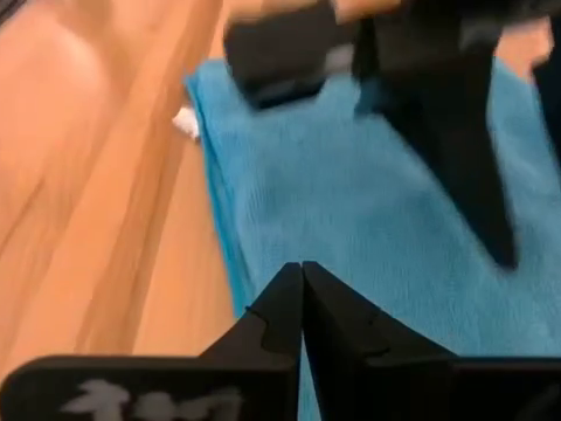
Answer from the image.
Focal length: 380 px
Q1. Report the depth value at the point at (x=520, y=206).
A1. Around 7.0 inches.

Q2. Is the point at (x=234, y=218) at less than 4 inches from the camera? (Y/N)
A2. N.

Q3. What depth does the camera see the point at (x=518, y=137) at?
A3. Around 8.2 inches.

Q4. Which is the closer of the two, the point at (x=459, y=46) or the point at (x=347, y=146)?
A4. The point at (x=459, y=46).

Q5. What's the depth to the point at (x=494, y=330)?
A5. Around 5.6 inches.

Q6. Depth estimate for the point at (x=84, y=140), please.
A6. Around 8.3 inches.

